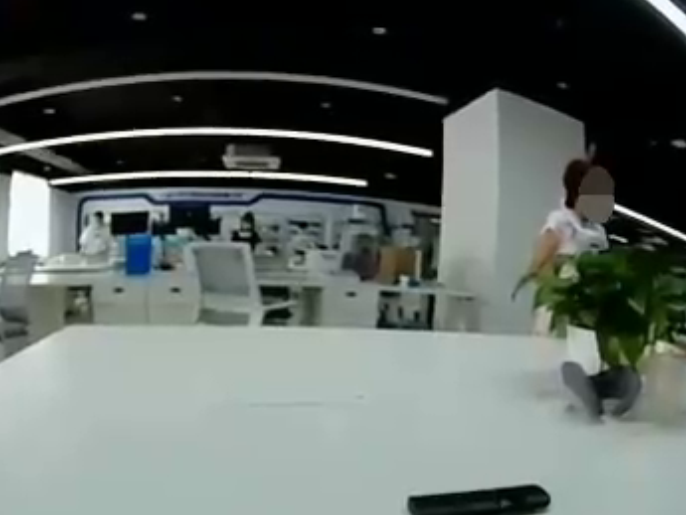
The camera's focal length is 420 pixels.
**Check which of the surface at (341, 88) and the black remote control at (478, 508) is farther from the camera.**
The surface at (341, 88) is farther.

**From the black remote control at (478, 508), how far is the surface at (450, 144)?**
My estimate is 3.93 metres.

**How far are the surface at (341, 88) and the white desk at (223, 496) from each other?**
Just about 3.96 metres.

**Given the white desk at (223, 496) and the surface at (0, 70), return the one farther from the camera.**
My answer is the surface at (0, 70).

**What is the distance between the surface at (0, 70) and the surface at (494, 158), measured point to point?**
Somewhere around 4.03 metres.

